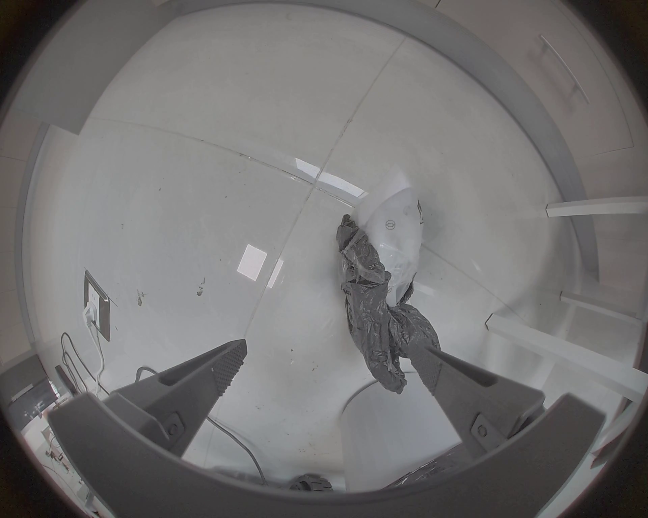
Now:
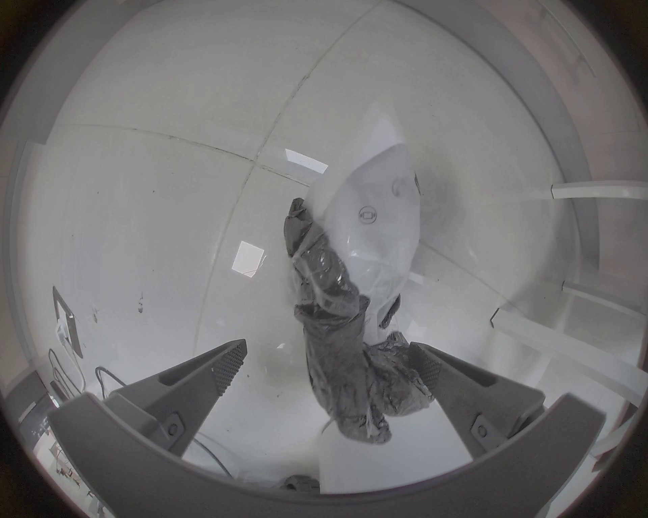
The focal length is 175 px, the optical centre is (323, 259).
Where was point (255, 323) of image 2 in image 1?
[306, 305]
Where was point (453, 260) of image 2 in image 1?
[454, 264]
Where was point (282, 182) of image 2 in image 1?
[334, 202]
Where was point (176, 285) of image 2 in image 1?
[241, 273]
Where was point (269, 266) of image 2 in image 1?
[322, 261]
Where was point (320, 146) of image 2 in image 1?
[361, 177]
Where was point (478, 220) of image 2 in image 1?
[474, 233]
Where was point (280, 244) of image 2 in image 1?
[331, 245]
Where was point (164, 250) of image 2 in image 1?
[234, 244]
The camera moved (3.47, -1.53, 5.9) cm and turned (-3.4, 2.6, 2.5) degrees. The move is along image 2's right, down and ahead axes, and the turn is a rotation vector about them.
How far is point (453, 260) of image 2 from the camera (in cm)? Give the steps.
Match in image 1: (454, 264)
Lens distortion: too large to triangulate
Estimated depth ≈ 16.8 cm
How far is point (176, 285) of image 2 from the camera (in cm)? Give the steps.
Match in image 1: (241, 273)
Lens distortion: too large to triangulate
Estimated depth ≈ 13.7 cm
